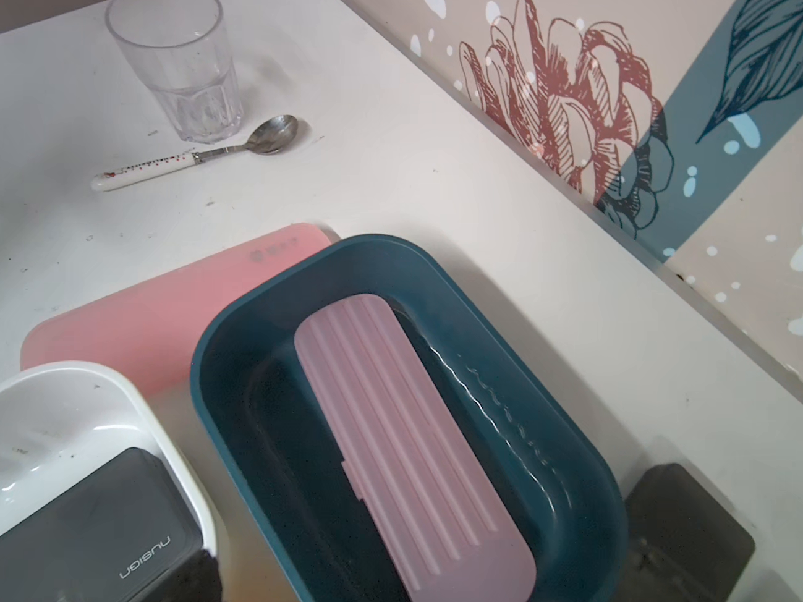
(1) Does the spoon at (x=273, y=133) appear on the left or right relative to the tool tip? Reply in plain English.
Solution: Left, that's it.
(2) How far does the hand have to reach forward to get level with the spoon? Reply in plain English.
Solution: 14.5 in ahead.
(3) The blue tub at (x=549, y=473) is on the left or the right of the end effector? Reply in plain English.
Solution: Confirmed: right.
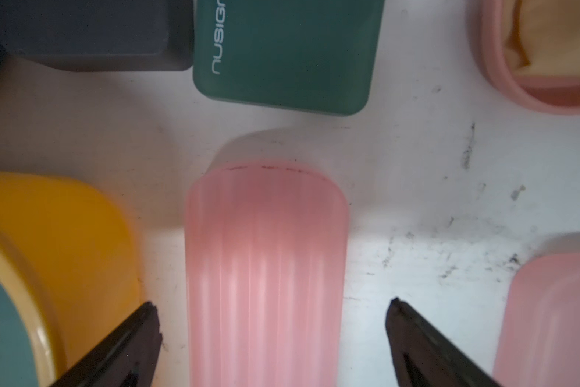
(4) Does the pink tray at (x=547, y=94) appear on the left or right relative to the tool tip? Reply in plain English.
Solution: Right, that's it.
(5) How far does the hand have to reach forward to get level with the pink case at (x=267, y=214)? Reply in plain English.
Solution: 1.2 in ahead.
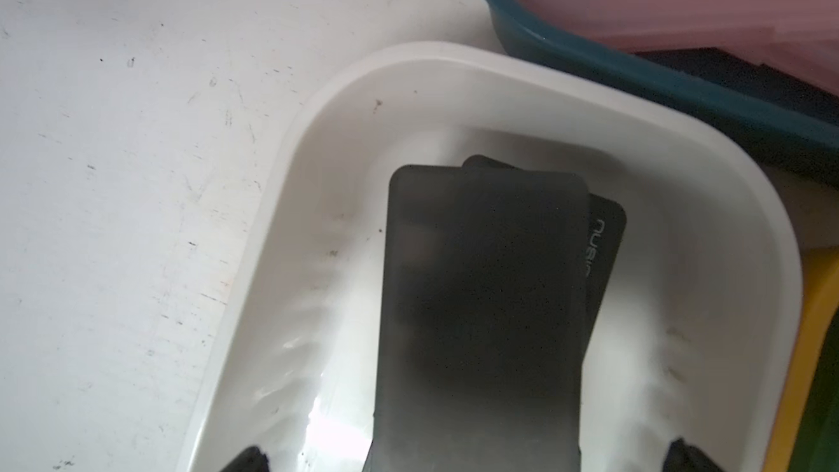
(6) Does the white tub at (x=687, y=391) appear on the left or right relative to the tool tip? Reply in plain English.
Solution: Right, that's it.
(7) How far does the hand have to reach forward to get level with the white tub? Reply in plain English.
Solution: 2.2 in ahead.
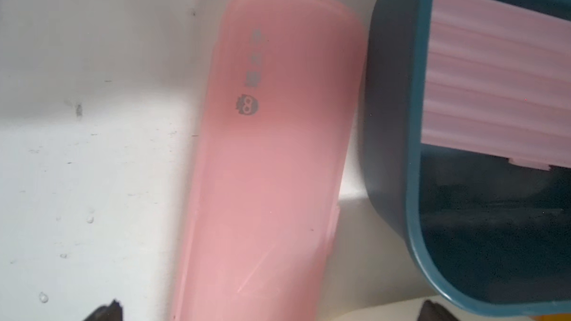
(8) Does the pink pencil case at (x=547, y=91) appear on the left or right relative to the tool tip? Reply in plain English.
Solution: Right, that's it.
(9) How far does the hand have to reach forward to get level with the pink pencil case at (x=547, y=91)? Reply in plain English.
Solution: 4.0 in ahead.
